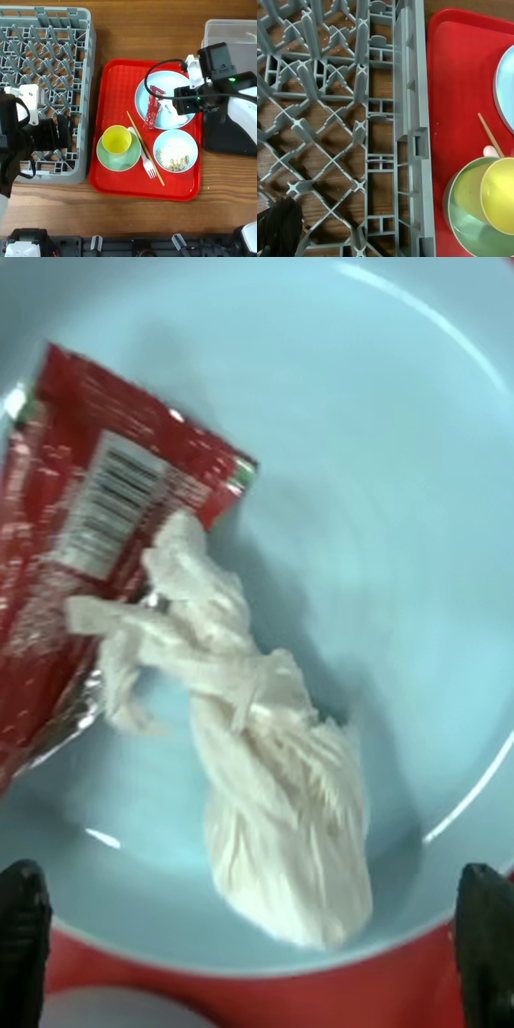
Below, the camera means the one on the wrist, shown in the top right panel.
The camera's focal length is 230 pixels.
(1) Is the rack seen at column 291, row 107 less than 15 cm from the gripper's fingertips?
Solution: no
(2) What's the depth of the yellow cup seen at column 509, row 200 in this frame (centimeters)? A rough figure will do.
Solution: 25 cm
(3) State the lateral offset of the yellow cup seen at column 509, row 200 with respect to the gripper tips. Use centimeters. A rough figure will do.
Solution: 11 cm to the right
